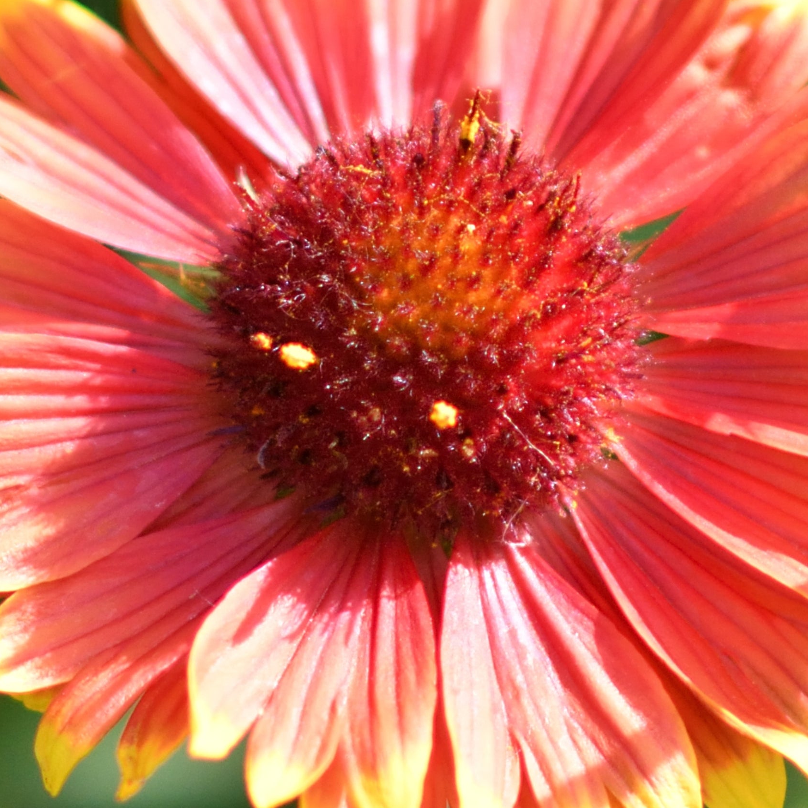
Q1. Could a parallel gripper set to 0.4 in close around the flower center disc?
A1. no

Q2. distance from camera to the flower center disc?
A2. approx. 5.9 in

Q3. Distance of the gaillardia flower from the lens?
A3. approx. 5.9 in

